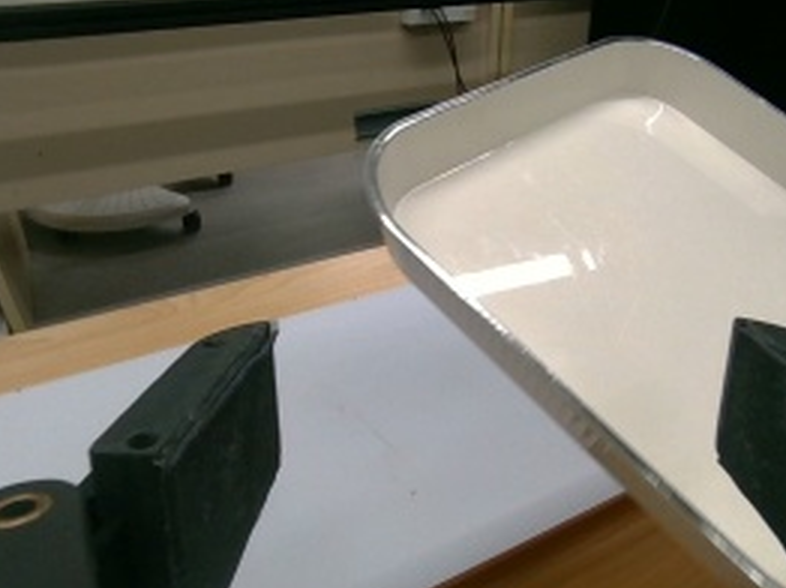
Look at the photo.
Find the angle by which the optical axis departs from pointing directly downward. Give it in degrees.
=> 59 degrees
